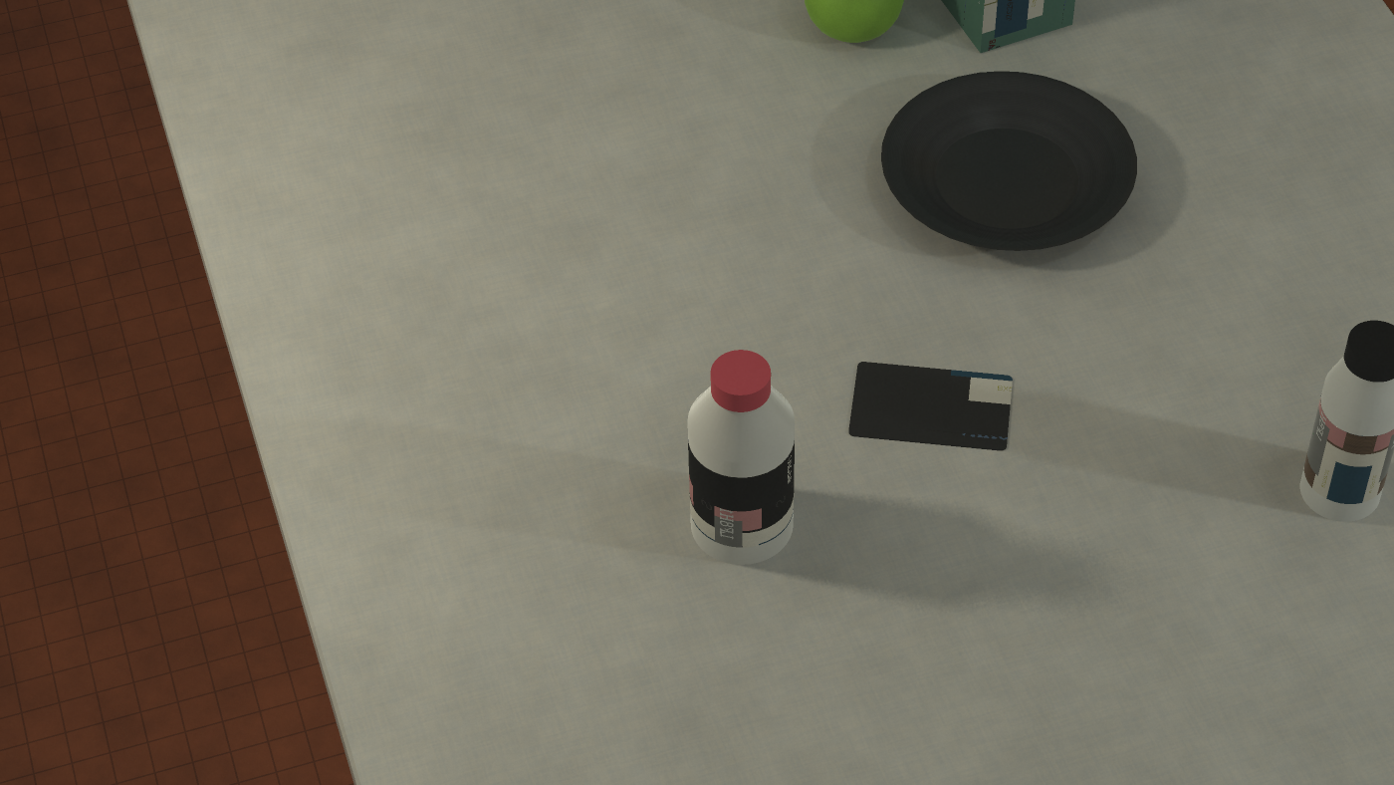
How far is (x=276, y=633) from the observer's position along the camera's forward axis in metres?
2.44

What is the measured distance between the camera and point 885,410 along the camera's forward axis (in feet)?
4.89

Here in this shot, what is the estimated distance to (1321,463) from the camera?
4.634 feet

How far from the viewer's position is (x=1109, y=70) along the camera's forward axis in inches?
65.55

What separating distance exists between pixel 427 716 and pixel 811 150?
45.0 centimetres

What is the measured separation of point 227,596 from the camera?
2.46 m

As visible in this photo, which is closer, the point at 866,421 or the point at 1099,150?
the point at 866,421

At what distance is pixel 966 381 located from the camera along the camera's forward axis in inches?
59.15

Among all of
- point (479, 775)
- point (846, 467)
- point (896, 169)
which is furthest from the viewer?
point (896, 169)

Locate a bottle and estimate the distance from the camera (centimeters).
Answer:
[741, 462], 135.9 centimeters

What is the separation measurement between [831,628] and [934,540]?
3.11 inches

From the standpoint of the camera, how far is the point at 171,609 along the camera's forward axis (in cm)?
245.5

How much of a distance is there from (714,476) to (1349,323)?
1.304 ft

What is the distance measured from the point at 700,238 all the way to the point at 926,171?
14.1cm

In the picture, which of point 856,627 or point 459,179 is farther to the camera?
point 459,179

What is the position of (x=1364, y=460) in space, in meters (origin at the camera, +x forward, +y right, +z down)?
(1.396, 0.343, 0.035)

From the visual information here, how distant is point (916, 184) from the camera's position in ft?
5.21

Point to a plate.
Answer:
(1009, 160)

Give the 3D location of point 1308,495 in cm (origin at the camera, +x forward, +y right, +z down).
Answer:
(143.8, 32.4, 5.5)
